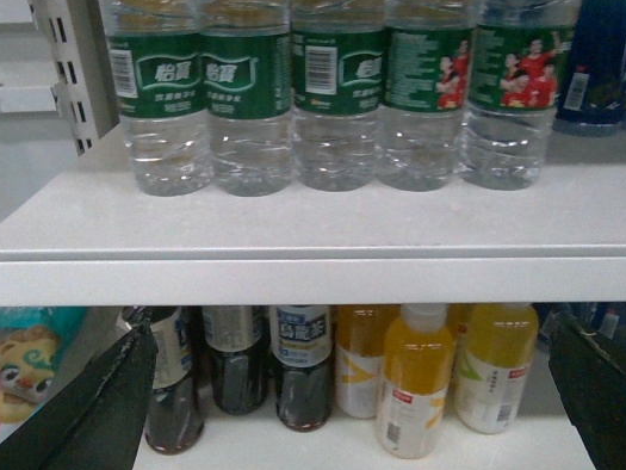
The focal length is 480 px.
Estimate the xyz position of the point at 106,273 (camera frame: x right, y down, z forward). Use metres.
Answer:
(-0.129, 0.024, 0.297)

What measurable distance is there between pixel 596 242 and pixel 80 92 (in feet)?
1.932

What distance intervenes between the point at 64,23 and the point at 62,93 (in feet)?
0.267

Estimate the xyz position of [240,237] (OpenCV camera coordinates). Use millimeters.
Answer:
(-48, 2, 312)

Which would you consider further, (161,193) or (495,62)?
(161,193)

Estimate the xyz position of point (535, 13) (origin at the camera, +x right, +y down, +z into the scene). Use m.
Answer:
(0.146, -0.145, 0.314)

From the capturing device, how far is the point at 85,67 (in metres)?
0.592

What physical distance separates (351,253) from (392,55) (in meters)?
0.143

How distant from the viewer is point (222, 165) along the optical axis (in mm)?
359

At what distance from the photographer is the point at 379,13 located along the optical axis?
318mm

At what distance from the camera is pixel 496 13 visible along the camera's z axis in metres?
0.323

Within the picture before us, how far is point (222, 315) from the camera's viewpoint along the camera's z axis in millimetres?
478

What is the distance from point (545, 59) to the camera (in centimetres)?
32.2

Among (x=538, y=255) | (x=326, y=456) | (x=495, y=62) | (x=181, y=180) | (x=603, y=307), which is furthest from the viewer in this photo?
(x=603, y=307)

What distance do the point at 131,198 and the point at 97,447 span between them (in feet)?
1.040

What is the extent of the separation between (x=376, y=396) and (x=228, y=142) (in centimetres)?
32.6

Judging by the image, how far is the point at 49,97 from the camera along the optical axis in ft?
1.859

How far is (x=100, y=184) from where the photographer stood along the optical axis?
394mm

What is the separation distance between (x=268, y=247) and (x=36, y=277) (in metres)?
0.147

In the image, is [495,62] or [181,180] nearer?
[495,62]

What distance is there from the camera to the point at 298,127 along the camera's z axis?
360mm

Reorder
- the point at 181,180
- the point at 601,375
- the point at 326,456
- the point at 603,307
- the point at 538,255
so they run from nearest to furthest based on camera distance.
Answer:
the point at 601,375
the point at 538,255
the point at 181,180
the point at 326,456
the point at 603,307

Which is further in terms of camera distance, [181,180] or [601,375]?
[181,180]
